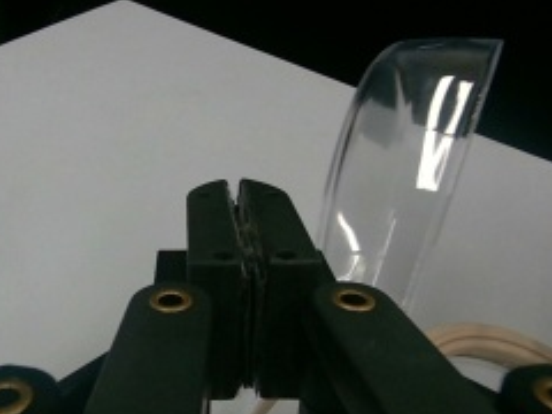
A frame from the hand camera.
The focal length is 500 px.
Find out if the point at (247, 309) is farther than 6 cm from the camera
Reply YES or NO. YES
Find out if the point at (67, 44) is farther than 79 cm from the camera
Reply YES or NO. NO
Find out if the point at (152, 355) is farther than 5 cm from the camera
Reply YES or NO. YES
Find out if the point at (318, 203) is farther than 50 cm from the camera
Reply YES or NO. NO
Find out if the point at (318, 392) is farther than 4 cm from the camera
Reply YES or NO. YES
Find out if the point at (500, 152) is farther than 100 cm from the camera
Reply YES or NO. NO
